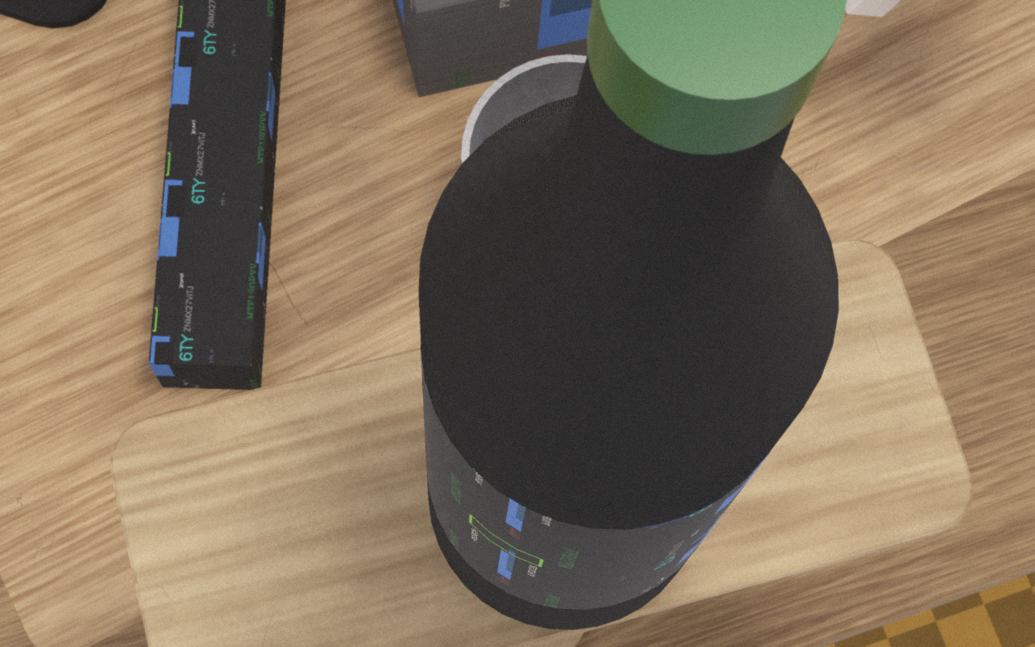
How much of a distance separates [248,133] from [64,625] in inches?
8.34

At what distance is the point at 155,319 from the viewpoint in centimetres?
72.4

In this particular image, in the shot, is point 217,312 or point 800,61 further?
point 217,312

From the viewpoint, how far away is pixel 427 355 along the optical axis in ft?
1.092

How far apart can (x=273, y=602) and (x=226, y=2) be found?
0.349 metres

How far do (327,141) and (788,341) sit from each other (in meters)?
0.509

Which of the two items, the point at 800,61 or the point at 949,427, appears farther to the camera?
the point at 949,427

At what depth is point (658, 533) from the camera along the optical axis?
361 mm

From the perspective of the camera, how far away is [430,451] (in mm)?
408

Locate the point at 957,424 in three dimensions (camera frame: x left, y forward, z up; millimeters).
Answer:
(-185, 764, -42)

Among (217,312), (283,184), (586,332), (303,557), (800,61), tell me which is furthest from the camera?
(283,184)

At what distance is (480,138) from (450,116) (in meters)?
0.090

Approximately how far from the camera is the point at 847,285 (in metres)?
0.526

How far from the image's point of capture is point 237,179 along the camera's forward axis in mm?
742

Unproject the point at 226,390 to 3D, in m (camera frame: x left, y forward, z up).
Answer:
(0.121, 0.756, -0.028)

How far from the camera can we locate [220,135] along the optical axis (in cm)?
74.7

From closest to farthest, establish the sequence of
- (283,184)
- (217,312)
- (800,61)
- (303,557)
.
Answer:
(800,61) < (303,557) < (217,312) < (283,184)

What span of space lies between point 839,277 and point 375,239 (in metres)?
0.296

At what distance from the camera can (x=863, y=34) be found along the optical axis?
81.5cm

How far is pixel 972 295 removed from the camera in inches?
30.76

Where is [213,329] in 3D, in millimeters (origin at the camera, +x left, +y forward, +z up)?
(121, 723, -2)

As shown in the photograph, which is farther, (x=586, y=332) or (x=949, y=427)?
(x=949, y=427)

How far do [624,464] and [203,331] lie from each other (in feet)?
1.434
